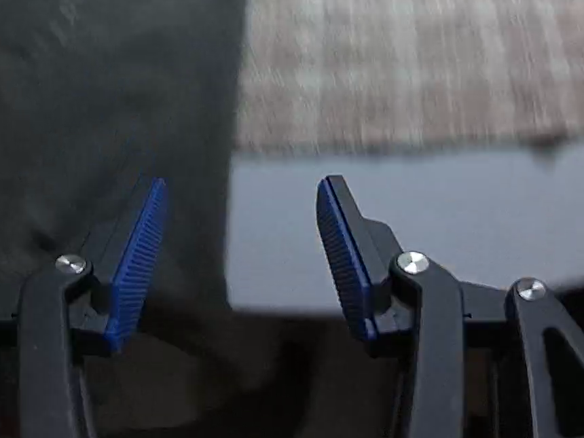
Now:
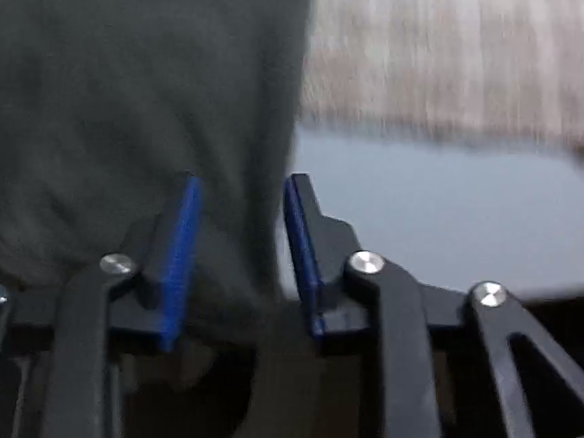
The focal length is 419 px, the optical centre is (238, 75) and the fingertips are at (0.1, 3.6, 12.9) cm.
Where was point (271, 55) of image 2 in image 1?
[212, 99]
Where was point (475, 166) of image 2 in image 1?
[418, 173]
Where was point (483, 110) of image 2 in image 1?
[422, 121]
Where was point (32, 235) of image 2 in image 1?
[24, 264]
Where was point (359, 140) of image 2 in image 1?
[295, 165]
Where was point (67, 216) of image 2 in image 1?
[50, 248]
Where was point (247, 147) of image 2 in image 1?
[191, 185]
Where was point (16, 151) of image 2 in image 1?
[15, 206]
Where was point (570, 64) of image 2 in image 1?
[522, 56]
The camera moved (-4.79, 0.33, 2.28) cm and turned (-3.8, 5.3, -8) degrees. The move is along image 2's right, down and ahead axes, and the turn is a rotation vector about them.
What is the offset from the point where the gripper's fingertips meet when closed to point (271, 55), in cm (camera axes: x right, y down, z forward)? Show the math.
Match in image 1: (212, 99)
Lens distortion: small
Corrected for the turn = (212, 99) rotated by (3.8, -5.3, 8) degrees = (172, 65)
Disparity in x = 172 − 271 = -99 px
Pixels from centre = 172 − 238 = -66 px
Depth = (focal length × move right − pixels from centre × move ahead) ÷ disparity = (419 × (-4.79) − (-66) × 2.28) ÷ (-99) = (-2007.01 − (-150.48)) ÷ (-99) = -1856.53 ÷ (-99) = 18.8 cm
Right of the camera = (x − centre x) × depth ÷ focal length = (271 − 238) × 18.8 ÷ 419 = 1.5 cm
Down from the camera = (y − centre y) × depth ÷ focal length = (55 − 75) × 18.8 ÷ 419 = -0.9 cm
From the fingertips = (right, down, depth) − fingertips = (1.5, -0.9, 18.8) − (0.1, 3.6, 12.9) = (1.4, -4.5, 5.9) cm
Between the fingers? no
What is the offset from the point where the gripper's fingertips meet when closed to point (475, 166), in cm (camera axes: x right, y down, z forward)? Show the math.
Match in image 1: (418, 173)
Lens distortion: too large to triangulate
Depth ≈ 16.2 cm
Right of the camera ≈ 10.6 cm
Down from the camera ≈ 4.0 cm
From the fingertips = (right, down, depth) − fingertips = (10.6, 4.0, 16.2) − (0.1, 3.6, 12.9) = (10.5, 0.4, 3.3) cm
Between the fingers? no
